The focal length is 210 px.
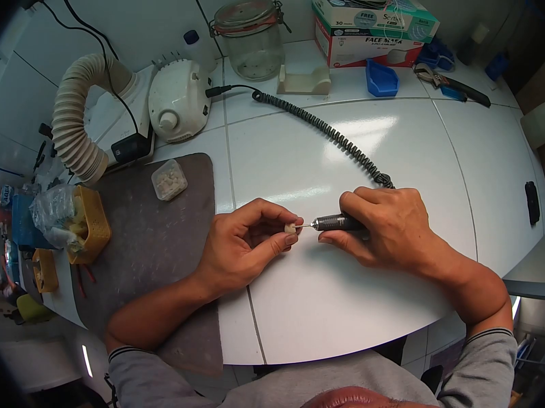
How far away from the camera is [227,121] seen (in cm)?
33.2

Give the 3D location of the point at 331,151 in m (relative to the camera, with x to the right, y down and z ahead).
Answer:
(0.088, -0.077, 0.297)

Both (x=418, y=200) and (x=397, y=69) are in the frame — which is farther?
(x=397, y=69)

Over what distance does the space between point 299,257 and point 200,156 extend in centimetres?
22.2

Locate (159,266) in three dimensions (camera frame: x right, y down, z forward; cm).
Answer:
(-18.6, 10.2, 29.6)

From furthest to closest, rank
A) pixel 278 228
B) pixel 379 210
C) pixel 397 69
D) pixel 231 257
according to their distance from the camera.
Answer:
pixel 397 69 > pixel 278 228 > pixel 231 257 > pixel 379 210

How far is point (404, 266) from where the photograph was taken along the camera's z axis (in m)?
0.197

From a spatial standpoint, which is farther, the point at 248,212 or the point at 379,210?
the point at 248,212

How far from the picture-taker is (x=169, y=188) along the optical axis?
313mm

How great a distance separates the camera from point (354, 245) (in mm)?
228

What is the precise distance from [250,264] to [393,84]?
38.9cm

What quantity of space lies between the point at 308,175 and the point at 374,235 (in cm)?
13.3

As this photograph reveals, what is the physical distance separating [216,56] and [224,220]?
364 mm

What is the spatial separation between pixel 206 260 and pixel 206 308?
115 millimetres

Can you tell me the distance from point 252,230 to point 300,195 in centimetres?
8.4

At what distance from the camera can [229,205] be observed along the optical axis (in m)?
0.307

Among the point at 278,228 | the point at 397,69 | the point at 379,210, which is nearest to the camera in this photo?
the point at 379,210

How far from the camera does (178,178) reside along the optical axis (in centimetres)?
31.8

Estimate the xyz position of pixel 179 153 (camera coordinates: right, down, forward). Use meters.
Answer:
(-0.164, -0.087, 0.334)

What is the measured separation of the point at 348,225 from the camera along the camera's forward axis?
23.6 cm

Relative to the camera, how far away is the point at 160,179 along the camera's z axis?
1.057 ft

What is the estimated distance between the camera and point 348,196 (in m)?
0.231
